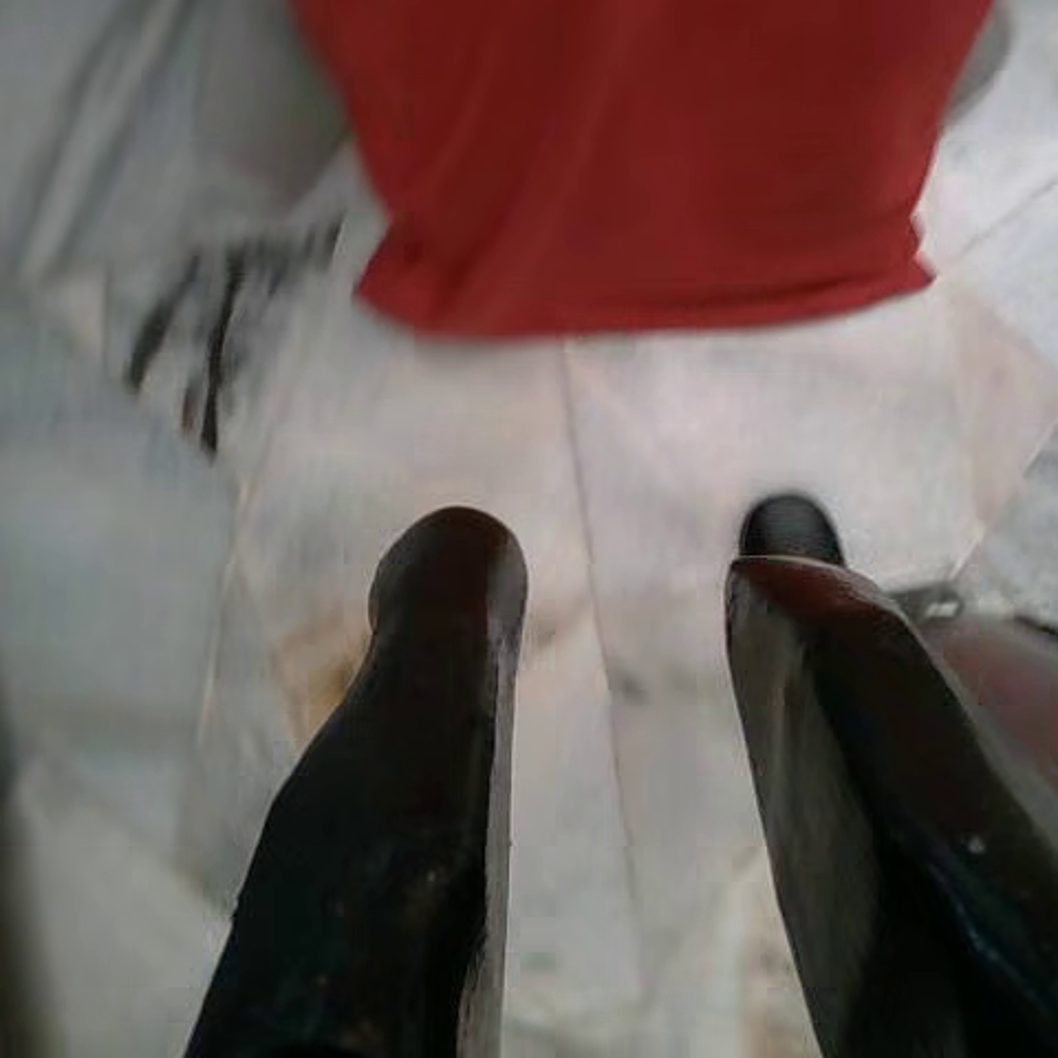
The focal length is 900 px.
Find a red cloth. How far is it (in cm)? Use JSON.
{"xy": [587, 164], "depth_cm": 41.6}
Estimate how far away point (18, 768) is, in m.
0.750
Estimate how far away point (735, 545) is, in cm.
62.4
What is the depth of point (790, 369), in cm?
61.1
